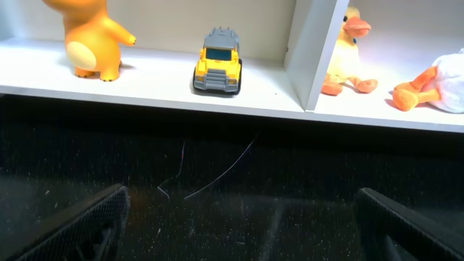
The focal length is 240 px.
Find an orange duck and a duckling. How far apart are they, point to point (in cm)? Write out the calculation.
Orange duck: at (91, 36), depth ≈ 28.5 cm
Duckling: at (348, 50), depth ≈ 33.9 cm
Gap across the image ≈ 34.2 cm
Depth gap = 33.9 − 28.5 = 5.4 cm
Straight-line distance = √(gap across the image² + depth gap²) = √(34.2² + 5.4²) = 34.6 cm
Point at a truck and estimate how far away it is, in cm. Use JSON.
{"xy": [217, 61], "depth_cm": 29.6}
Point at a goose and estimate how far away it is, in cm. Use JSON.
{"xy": [435, 80], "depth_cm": 30.9}
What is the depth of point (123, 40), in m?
0.311
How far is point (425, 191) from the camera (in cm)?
32.5
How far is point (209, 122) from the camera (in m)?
0.433
